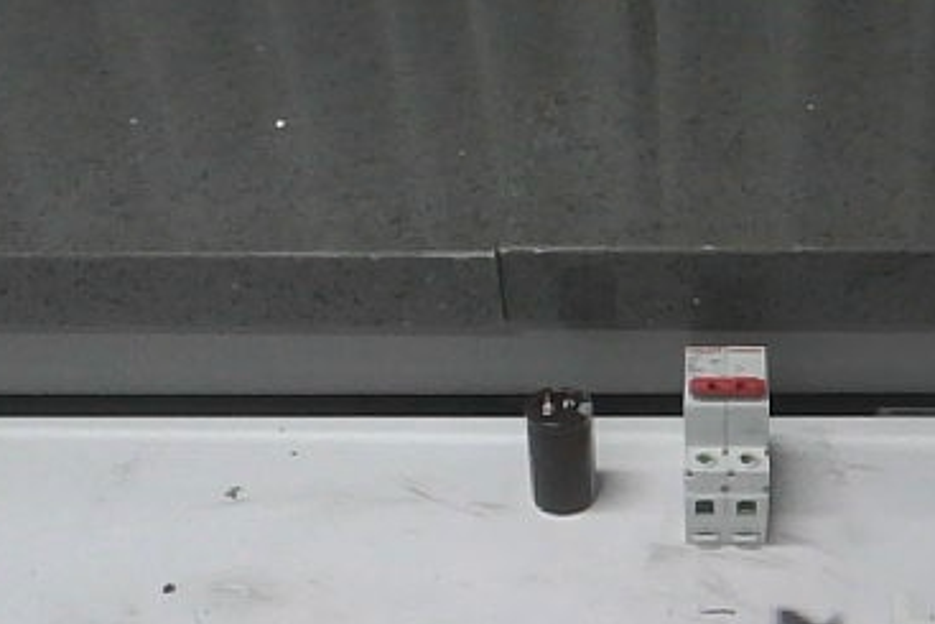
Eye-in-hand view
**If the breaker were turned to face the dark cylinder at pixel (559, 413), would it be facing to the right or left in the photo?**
left

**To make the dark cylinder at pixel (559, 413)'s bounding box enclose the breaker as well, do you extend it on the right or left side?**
right

